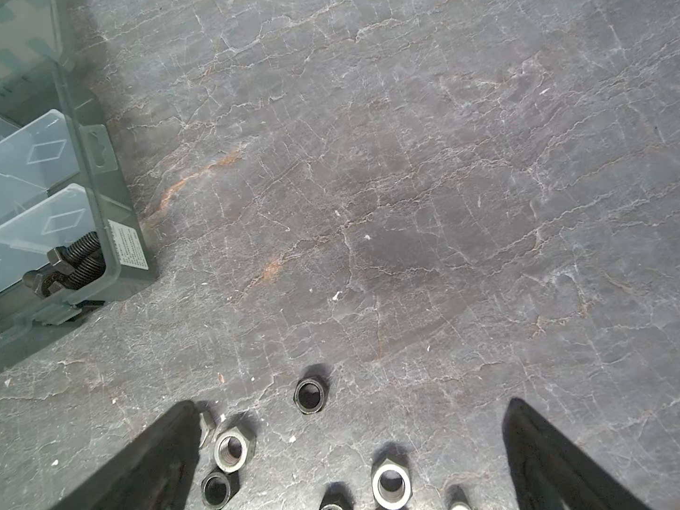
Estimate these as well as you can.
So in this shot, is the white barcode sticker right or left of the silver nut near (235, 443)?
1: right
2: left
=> 2
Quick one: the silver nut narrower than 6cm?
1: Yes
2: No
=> 1
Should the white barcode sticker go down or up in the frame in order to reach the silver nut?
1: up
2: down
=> 2
